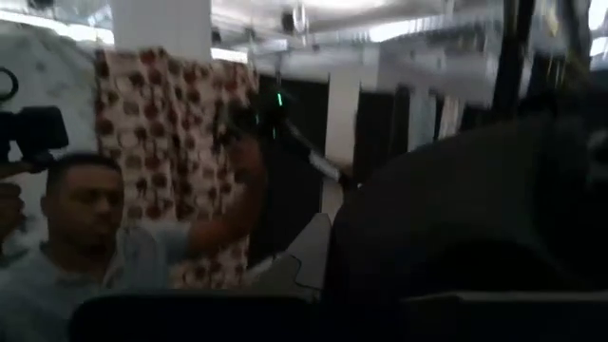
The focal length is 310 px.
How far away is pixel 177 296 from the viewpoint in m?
0.035

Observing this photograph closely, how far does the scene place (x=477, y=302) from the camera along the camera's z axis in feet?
0.119

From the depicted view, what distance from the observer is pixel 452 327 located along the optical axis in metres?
0.041

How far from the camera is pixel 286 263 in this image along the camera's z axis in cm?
6.9

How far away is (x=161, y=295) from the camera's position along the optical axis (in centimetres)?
3.4

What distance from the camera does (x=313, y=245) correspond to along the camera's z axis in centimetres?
7.8

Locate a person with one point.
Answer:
(77, 248)

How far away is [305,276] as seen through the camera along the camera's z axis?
0.063m
